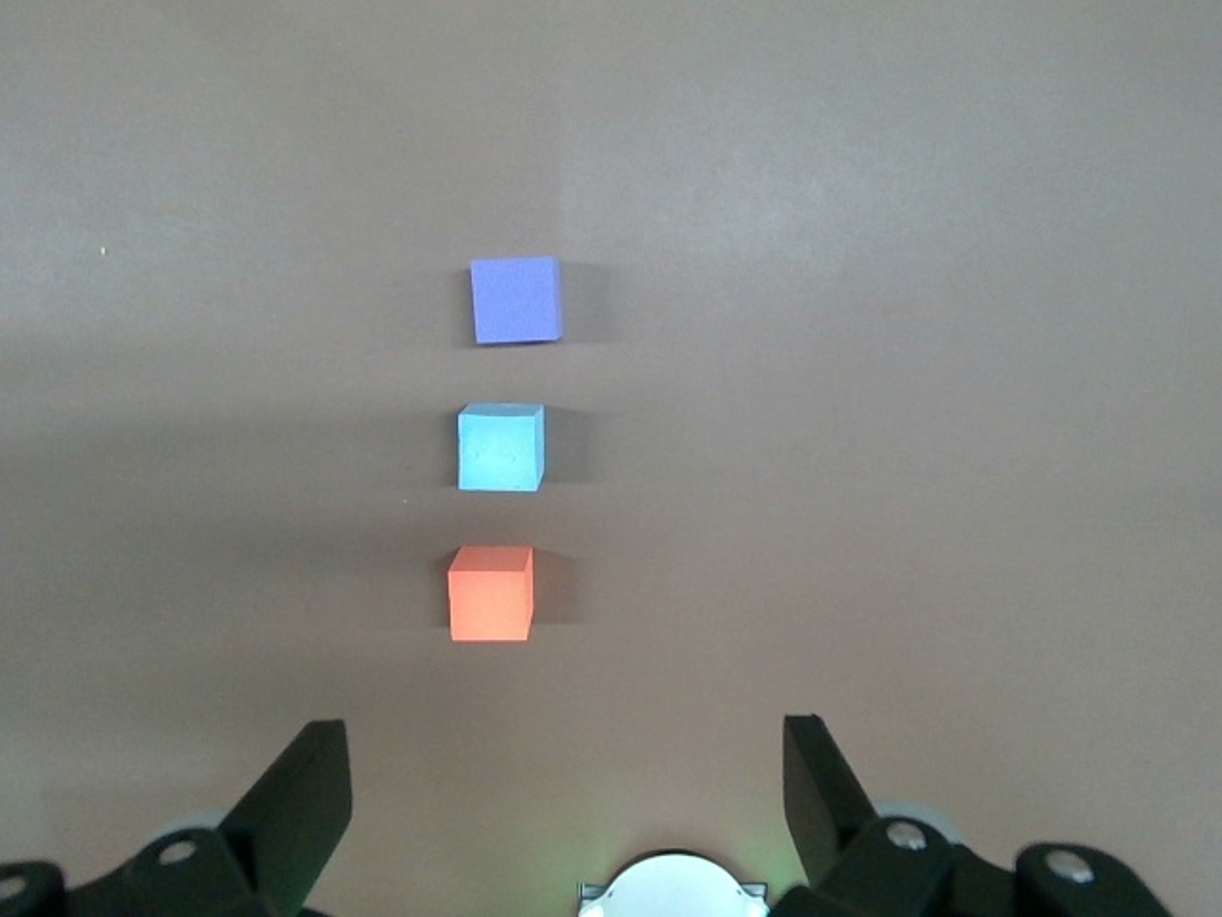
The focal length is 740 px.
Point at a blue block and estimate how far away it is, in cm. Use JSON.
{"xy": [499, 434], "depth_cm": 55.4}
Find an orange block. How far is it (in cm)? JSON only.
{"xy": [489, 577], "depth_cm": 59.0}
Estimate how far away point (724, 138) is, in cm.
57.0
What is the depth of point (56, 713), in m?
0.690
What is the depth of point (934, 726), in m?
0.684
